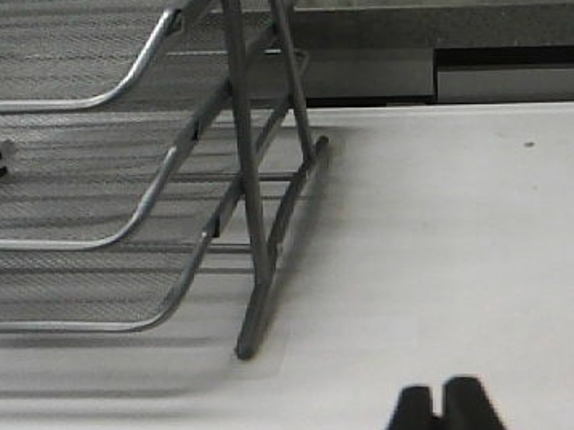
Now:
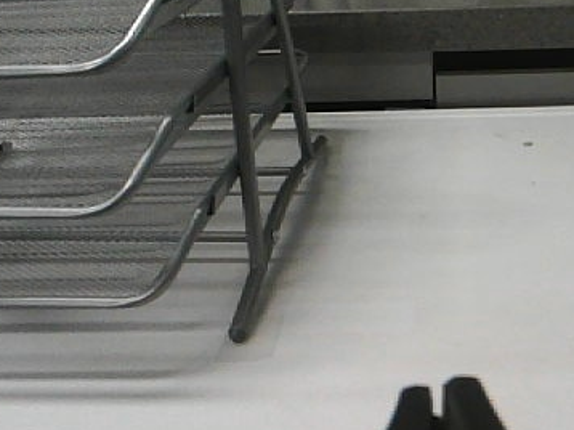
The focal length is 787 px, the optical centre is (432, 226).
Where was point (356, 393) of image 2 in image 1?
[361, 414]
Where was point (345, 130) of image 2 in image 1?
[347, 129]
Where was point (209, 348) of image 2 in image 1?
[216, 366]
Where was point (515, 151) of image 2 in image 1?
[516, 152]
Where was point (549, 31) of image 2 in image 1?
[550, 27]
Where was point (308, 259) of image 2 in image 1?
[312, 269]
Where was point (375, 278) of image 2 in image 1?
[378, 290]
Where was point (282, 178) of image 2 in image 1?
[286, 185]
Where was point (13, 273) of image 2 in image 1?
[22, 287]
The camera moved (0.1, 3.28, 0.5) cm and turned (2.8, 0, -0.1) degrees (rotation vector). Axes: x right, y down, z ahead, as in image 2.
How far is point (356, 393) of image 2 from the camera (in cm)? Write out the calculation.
Same point in image 1: (361, 414)
Lens distortion: small
Corrected for the turn = (361, 414) rotated by (-2.8, 0, 0.1) degrees = (360, 455)
Shift in y = 455 − 393 = 62 px
Pixels from centre = 455 − 226 = 229 px
Depth = (focal length × move down − pixels from centre × move ahead) / shift = (787 × 3.28 − 229 × 0.5) / 62 = (2581.36 − 114.5) / 62 = 2466.86 / 62 = 39.8 cm
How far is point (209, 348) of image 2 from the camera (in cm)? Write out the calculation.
Same point in image 1: (216, 366)
Lens distortion: small
Corrected for the turn = (216, 366) rotated by (-2.8, 0, 0.1) degrees = (214, 406)
Shift in y = 406 − 348 = 58 px
Pixels from centre = 406 − 226 = 180 px
Depth = (focal length × move down − pixels from centre × move ahead) / shift = (787 × 3.28 − 180 × 0.5) / 58 = (2581.36 − 90) / 58 = 2491.36 / 58 = 43.0 cm
